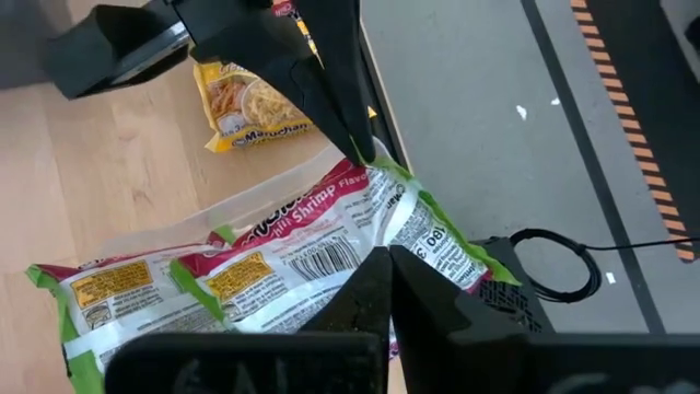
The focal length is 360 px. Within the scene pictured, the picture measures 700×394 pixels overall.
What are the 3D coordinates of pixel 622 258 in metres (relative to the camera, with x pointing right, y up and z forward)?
(1.051, -0.225, 1.354)

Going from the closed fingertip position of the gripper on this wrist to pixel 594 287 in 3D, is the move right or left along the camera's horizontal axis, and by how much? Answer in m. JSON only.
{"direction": "right", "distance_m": 0.695}

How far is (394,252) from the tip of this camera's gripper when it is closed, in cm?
1.1

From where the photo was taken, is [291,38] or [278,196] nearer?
[291,38]

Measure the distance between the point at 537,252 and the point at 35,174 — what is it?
4.480 feet

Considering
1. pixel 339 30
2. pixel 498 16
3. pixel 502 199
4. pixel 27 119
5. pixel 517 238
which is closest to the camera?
pixel 339 30

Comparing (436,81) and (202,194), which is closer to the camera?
(202,194)

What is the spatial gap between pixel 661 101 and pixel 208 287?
6.619ft

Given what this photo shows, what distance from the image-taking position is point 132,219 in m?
0.278

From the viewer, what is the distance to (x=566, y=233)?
52.08 inches

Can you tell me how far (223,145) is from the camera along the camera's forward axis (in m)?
0.282

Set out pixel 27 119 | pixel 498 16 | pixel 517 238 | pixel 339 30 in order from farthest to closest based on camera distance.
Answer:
pixel 498 16, pixel 517 238, pixel 27 119, pixel 339 30

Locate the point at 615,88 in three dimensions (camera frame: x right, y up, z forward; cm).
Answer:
(112.6, 47.9, 149.3)

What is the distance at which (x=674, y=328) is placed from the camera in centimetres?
134.1

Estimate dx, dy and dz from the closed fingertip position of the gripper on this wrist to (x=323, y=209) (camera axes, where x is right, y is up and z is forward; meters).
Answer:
(-0.023, 0.014, 0.050)

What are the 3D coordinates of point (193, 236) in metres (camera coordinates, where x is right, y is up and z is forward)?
(-0.127, -0.029, 0.284)

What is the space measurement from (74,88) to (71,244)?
0.191m

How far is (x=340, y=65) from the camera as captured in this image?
5.22 inches

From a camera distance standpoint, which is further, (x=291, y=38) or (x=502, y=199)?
(x=502, y=199)

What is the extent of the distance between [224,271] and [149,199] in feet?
0.512

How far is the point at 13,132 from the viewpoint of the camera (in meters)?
0.272

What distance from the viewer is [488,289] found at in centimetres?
61.7

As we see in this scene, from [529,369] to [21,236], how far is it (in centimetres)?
34.7

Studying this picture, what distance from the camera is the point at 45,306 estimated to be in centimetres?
25.6

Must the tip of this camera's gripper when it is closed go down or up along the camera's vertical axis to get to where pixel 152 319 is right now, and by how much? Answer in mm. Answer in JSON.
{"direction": "down", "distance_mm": 39}

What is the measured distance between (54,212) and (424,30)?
1.380 meters

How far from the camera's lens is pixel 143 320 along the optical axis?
0.168 meters
